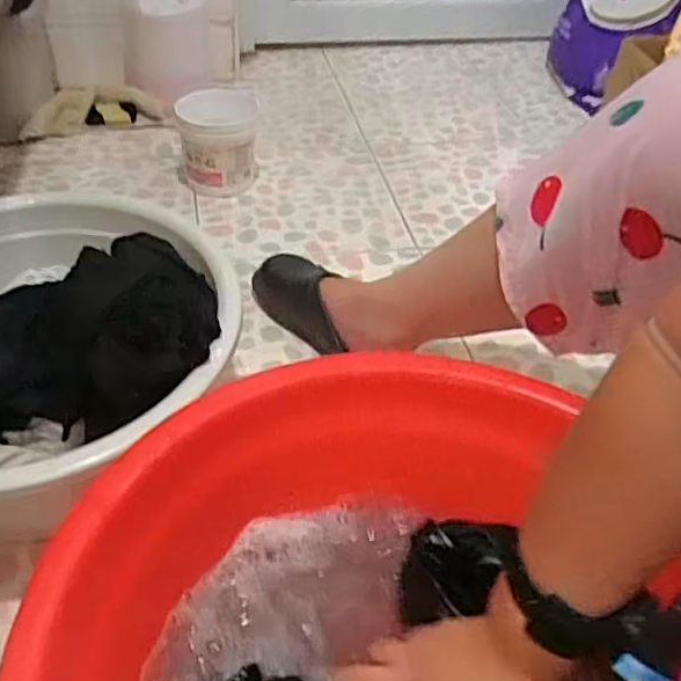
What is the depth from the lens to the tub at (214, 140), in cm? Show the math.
Edges: (218, 86), (217, 196)
Actual size across the view ≈ 16.6 cm
Size in pixels = √((218 - 217)² + (196 - 86)²) = 110 px
Focal length ≈ 690 px
Distance from the camera = focal length × actual size / size in pixels = 690 × 16.6 / 110 = 104.1 cm
